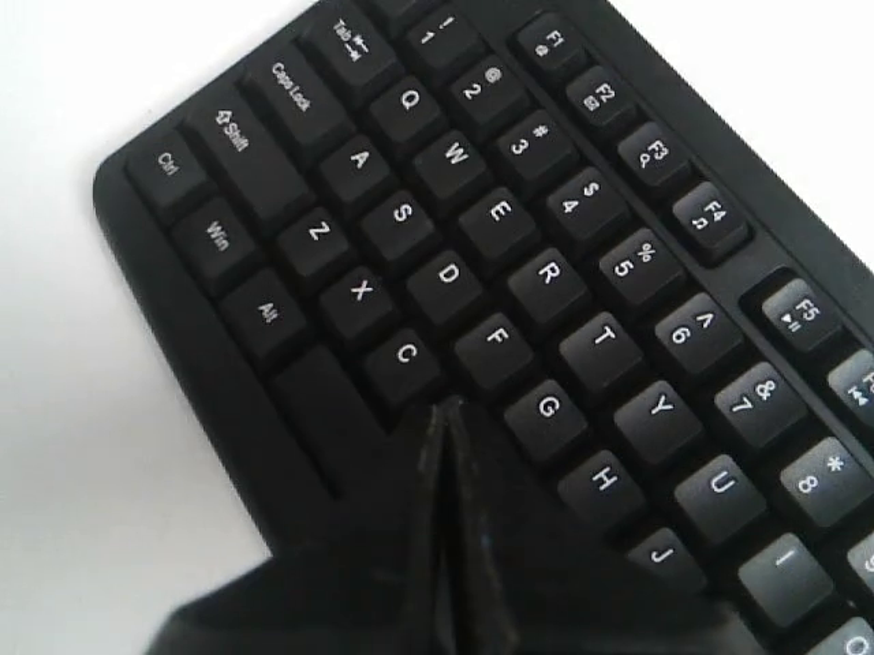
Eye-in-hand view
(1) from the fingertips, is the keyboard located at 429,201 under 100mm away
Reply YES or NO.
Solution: YES
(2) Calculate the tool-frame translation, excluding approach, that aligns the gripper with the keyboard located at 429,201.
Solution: 3mm to the left, 39mm up
